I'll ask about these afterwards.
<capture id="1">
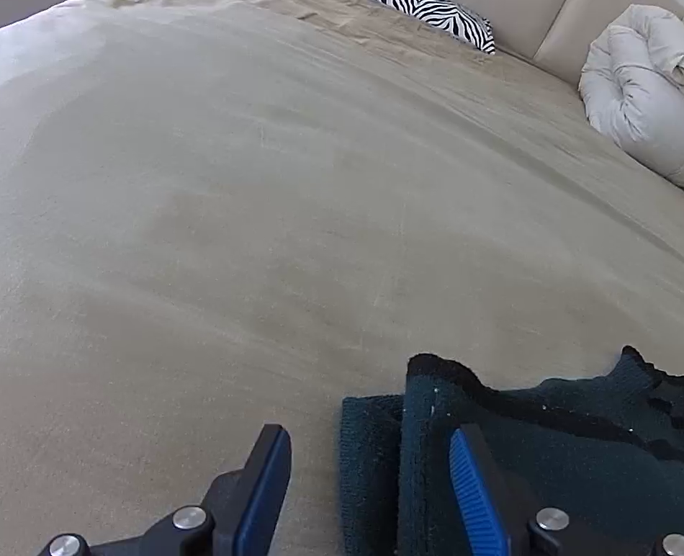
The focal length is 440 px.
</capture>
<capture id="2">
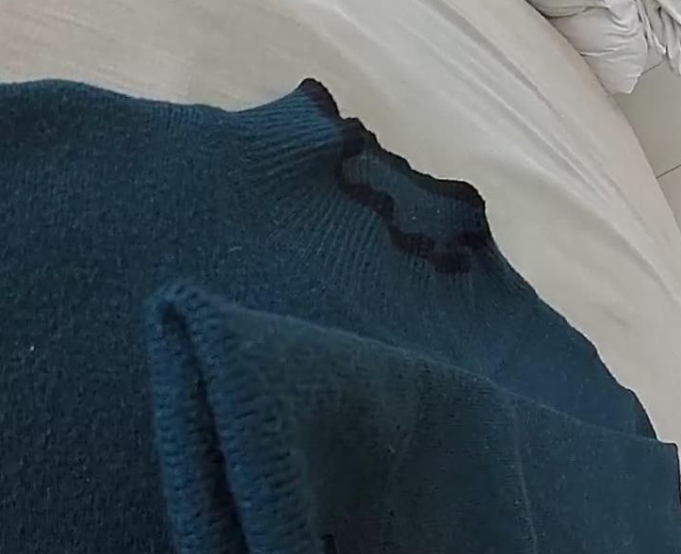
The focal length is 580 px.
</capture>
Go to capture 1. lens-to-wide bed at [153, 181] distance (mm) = 226
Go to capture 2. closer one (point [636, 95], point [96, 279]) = point [96, 279]
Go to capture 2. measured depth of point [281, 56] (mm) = 239
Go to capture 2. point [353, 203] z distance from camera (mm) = 211
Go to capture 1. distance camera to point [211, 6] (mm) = 544
